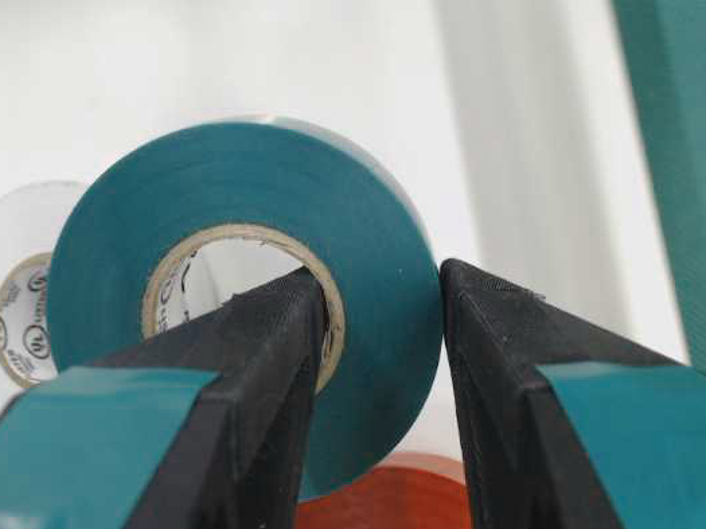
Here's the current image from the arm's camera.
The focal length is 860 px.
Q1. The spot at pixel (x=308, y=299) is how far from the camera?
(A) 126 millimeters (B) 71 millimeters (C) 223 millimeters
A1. A

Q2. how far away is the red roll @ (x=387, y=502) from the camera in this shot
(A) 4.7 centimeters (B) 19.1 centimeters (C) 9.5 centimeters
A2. B

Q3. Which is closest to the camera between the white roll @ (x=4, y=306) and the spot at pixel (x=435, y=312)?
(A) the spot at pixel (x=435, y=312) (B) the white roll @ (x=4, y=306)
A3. A

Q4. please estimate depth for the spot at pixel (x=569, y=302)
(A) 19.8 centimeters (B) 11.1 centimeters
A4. A

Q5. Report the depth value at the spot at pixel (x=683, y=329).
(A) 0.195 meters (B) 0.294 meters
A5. A

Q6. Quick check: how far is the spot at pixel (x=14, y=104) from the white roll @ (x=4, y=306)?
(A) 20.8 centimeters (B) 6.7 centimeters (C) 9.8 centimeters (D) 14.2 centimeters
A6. B

